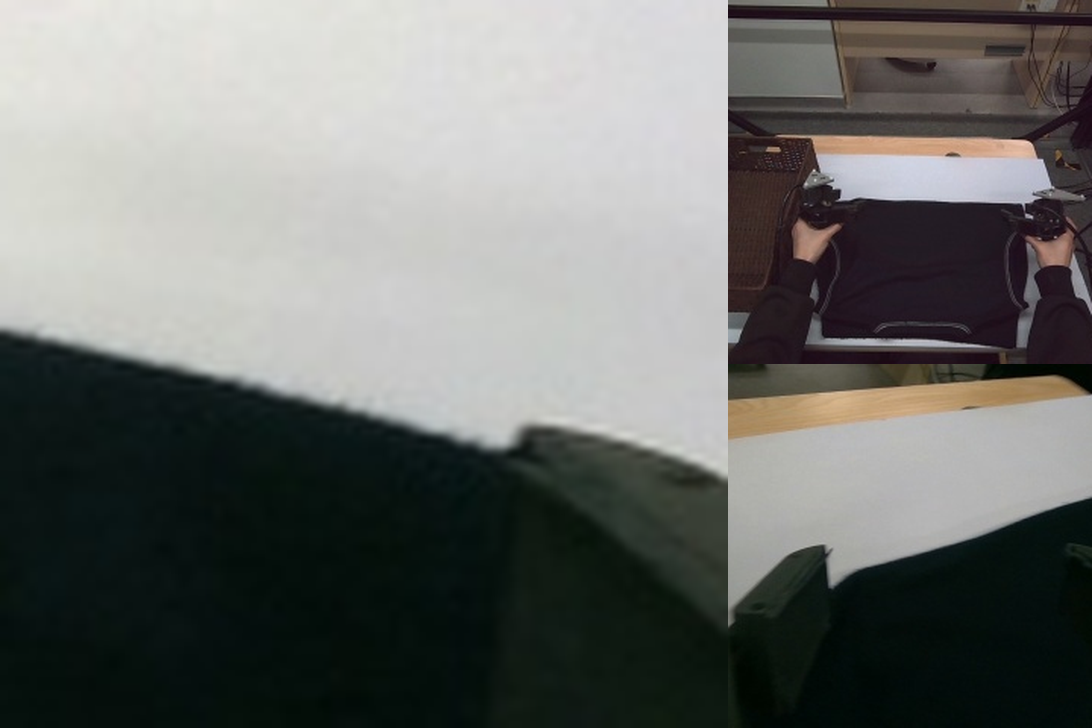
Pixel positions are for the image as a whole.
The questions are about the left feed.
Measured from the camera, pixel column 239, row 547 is 17.3 centimeters away.
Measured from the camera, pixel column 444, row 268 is 21.0 centimeters away.
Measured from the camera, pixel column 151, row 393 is 18.3 centimeters away.
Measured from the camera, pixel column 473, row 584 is 17.5 centimeters away.
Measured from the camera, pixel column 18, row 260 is 20.2 centimeters away.
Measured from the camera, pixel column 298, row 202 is 21.4 centimeters away.
